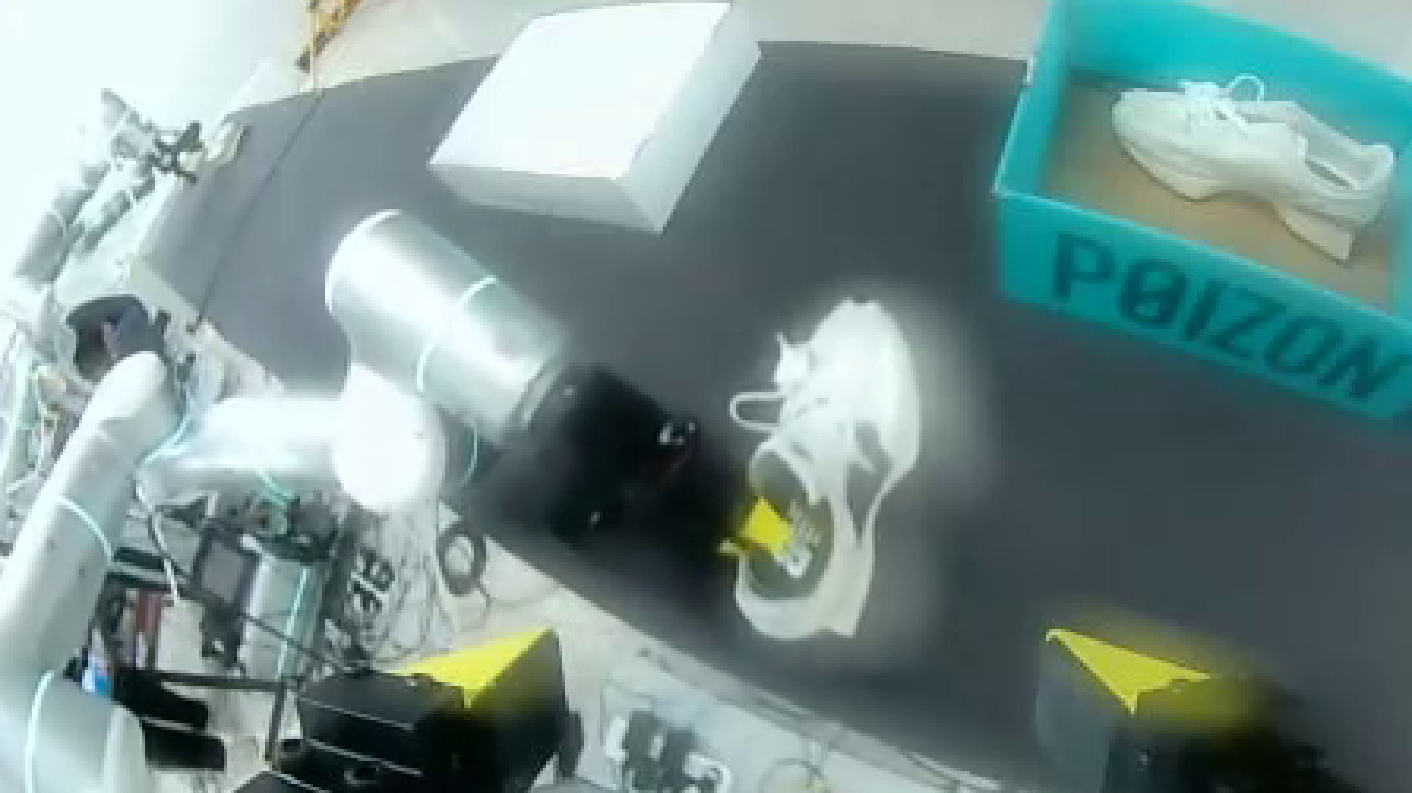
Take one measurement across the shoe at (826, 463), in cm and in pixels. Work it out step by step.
Real span ≈ 25.6 cm
Opposite edges: (821, 324), (832, 631)
Span in the image = sqrt((832 - 821)^2 + (631 - 324)^2) = 307 px
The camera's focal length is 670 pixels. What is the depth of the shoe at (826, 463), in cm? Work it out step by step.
Depth = focal length * real span / span in the image = 670 * 25.6 / 307 = 55.9 cm
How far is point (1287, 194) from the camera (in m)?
0.479
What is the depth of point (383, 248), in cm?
38.8
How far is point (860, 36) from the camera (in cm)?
177.0
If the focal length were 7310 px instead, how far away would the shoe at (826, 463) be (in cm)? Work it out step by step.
Depth = focal length * real span / span in the image = 7310 * 25.6 / 307 = 609.6 cm
